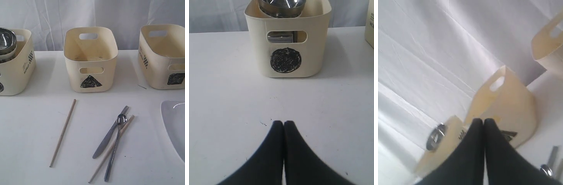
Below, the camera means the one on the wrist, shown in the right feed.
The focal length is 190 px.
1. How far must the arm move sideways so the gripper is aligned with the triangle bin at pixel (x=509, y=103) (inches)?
Right: 3.6in
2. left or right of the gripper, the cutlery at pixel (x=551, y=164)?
Right
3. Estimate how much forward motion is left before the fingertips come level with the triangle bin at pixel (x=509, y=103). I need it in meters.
Around 0.366m
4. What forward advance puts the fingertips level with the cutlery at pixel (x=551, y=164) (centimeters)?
Around 21.9cm
